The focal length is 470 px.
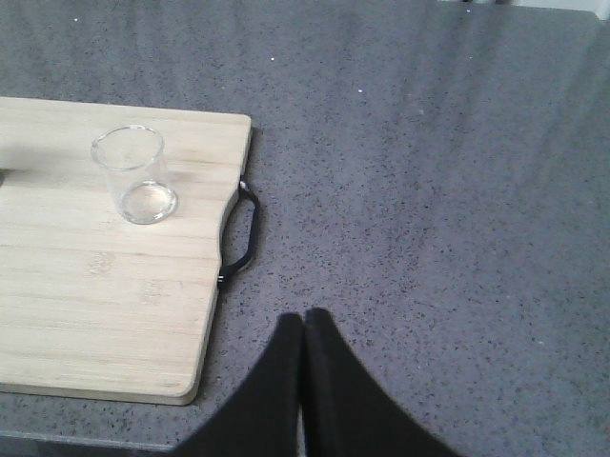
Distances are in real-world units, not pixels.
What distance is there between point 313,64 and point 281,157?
6.84 inches

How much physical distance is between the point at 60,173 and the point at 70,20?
0.314 m

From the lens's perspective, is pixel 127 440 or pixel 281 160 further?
pixel 281 160

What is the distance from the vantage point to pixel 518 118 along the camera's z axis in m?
0.509

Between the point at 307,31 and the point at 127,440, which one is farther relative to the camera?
the point at 307,31

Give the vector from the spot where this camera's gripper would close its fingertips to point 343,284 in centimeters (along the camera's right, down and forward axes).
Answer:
(2.6, 1.9, 23.9)

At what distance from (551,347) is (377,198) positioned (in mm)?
177

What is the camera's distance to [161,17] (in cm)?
62.4

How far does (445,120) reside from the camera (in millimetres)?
502

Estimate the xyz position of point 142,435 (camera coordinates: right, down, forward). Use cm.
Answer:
(-9.7, 12.7, 27.5)

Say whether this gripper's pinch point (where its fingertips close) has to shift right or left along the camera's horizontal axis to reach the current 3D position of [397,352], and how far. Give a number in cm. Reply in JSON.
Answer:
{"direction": "right", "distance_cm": 6.1}

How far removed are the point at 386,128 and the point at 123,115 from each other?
0.263m

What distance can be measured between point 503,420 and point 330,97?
1.179 ft

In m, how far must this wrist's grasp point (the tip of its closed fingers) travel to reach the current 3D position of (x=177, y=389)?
0.193

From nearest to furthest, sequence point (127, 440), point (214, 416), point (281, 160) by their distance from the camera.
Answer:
point (214, 416) < point (127, 440) < point (281, 160)

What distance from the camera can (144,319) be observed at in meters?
0.311

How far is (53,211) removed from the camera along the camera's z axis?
0.372 meters

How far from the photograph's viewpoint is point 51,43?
0.567 m

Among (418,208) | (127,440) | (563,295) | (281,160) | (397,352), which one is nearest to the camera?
(127,440)

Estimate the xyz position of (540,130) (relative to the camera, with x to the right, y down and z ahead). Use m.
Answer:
(0.245, -0.092, 0.496)

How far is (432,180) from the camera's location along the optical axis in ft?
1.438

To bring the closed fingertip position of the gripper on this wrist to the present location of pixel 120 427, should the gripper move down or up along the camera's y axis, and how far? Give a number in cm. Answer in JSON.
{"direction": "down", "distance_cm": 9.2}

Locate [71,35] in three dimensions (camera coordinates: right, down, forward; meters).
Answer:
(-0.293, -0.225, 0.581)

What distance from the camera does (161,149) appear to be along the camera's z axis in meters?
0.332

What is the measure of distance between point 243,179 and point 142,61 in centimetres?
24.6

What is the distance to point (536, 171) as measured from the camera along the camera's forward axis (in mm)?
453

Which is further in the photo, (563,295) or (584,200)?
(584,200)
